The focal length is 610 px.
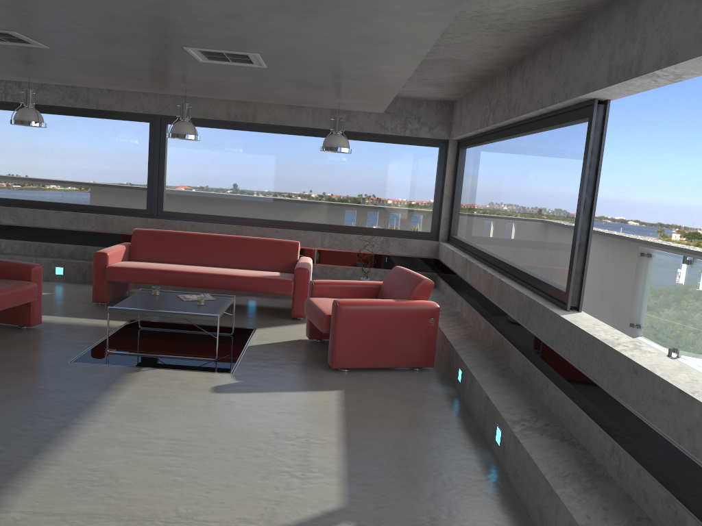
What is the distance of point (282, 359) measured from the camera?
5.85m

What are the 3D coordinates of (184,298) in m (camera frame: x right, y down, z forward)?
(-1.70, 0.36, 6.19)

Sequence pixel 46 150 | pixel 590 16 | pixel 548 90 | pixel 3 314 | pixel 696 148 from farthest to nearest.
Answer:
pixel 696 148
pixel 46 150
pixel 3 314
pixel 548 90
pixel 590 16

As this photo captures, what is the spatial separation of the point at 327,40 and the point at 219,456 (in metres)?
2.72

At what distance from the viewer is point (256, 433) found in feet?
13.6

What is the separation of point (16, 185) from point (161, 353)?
4.84 metres

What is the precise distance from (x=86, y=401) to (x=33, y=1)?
2709 mm

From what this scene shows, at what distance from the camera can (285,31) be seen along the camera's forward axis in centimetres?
374

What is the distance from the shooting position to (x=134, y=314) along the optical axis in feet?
18.2

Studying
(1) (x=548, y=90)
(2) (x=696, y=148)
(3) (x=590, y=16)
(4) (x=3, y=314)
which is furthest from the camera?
(2) (x=696, y=148)

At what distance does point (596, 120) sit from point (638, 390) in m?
2.00

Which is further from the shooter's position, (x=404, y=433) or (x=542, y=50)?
(x=542, y=50)

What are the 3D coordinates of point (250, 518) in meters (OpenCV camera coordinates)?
(-0.52, 1.32, 3.14)

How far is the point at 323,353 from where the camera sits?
620 centimetres

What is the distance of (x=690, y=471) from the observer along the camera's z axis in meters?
2.61

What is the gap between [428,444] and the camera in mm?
4212

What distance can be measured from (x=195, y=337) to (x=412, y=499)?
3.58 m

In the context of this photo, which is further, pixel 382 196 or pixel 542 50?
pixel 382 196

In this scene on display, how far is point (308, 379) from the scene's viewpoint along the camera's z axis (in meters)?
5.35

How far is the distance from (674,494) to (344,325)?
3225 millimetres

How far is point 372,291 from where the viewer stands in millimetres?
6630

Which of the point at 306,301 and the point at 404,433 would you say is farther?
the point at 306,301

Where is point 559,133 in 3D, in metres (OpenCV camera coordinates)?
(1.71, -1.06, 4.98)
